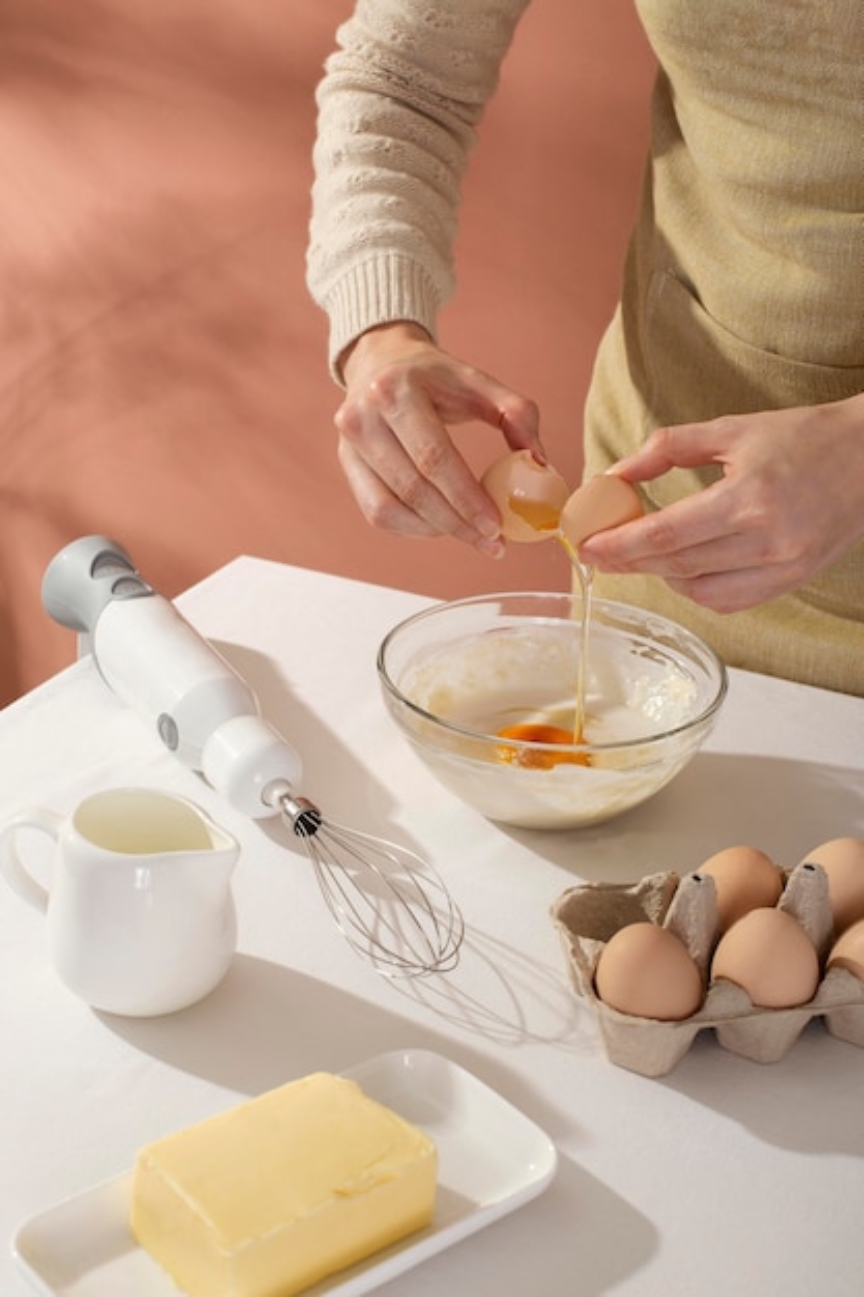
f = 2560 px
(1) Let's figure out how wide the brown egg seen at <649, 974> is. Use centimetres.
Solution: ~4.3 cm.
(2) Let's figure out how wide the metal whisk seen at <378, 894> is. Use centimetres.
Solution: ~5.6 cm.
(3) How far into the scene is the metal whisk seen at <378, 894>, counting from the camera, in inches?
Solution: ~53.3 in.
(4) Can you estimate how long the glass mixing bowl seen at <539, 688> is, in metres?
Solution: ~0.194 m.
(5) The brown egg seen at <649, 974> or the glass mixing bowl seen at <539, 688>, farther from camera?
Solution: The glass mixing bowl.
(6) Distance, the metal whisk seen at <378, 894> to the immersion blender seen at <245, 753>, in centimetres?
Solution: ~11.2 cm.
